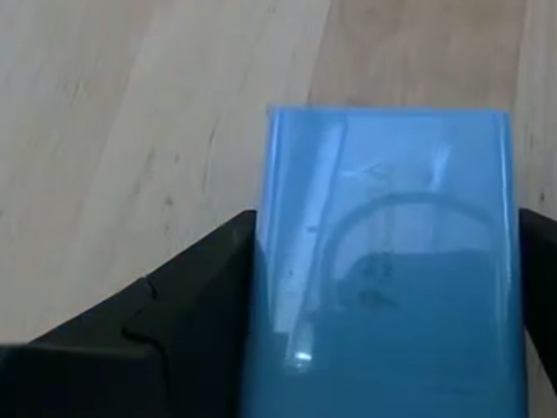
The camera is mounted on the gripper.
Euclidean distance to the light-blue block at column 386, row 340 from fingertips (centimeters):
2.9
